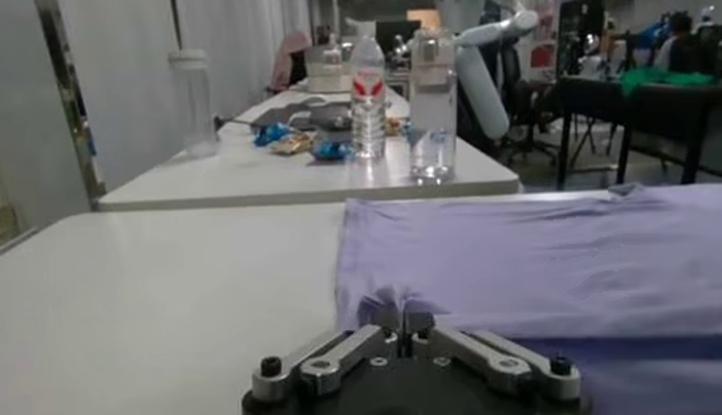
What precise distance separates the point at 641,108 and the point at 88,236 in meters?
2.36

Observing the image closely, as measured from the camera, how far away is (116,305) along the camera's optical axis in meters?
0.36

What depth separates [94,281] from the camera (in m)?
0.40

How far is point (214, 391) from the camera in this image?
10.37 inches

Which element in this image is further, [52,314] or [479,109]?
[479,109]

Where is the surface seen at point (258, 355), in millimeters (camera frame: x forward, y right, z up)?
(292, -68, -99)

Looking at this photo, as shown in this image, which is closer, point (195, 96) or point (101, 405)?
point (101, 405)

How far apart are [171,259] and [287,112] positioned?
1.02 m

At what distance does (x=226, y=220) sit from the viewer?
526 millimetres

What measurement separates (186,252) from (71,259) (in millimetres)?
114

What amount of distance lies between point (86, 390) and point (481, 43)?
1.90 metres

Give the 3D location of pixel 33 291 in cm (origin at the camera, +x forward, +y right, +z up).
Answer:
(38.9, -28.6, -7.3)

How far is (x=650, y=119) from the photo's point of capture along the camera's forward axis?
6.670 ft

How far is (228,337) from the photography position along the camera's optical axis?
12.30 inches

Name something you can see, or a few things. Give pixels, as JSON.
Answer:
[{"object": "lavender fabric", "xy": [587, 261]}]

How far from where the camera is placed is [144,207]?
0.62m

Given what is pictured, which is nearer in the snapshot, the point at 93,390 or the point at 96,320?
the point at 93,390

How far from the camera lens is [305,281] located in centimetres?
38.2
